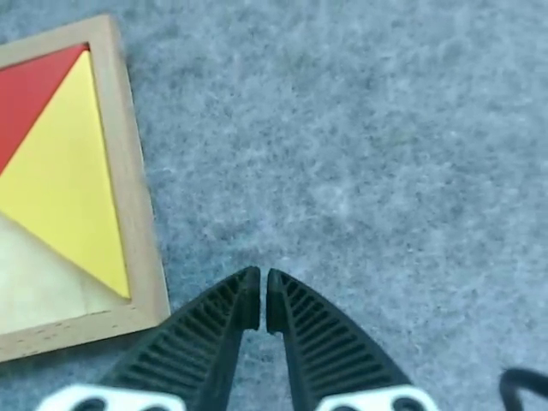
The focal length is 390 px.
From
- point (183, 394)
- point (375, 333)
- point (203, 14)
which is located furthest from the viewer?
point (203, 14)

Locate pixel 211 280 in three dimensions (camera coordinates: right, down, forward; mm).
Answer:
(-27, 27, 141)

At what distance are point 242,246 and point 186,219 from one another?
24 millimetres

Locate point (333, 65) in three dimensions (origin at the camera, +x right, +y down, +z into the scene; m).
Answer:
(0.019, -0.053, 0.147)

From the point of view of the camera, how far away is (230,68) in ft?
0.498

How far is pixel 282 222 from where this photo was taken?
141mm

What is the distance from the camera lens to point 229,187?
145 millimetres

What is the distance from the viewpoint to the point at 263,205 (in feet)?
0.468

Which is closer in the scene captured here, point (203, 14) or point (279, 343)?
point (279, 343)

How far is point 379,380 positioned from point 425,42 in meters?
0.121

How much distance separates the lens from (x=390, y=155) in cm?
14.0

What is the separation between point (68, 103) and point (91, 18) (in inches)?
1.39

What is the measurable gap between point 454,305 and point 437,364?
0.020 metres

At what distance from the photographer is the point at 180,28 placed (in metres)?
0.157

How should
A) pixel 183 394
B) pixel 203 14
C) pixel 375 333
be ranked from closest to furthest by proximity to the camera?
pixel 183 394
pixel 375 333
pixel 203 14

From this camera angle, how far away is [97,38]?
0.489 feet

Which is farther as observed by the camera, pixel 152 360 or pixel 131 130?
pixel 131 130

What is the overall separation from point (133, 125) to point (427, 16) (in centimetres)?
11.9

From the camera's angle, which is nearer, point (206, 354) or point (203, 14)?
point (206, 354)

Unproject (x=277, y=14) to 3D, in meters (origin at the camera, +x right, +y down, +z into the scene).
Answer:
(-0.003, -0.075, 0.153)

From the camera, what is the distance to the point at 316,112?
0.477ft

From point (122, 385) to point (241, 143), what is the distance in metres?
0.092

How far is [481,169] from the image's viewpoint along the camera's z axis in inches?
5.36
